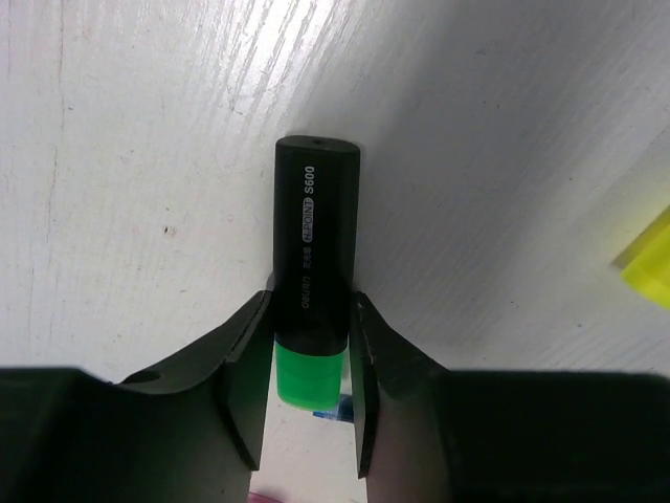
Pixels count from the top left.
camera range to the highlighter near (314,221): 12 cm
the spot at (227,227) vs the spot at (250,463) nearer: The spot at (250,463)
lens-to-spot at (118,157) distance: 13 cm
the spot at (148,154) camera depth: 13 cm
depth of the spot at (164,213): 14 cm
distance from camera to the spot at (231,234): 14 cm
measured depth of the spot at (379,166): 12 cm
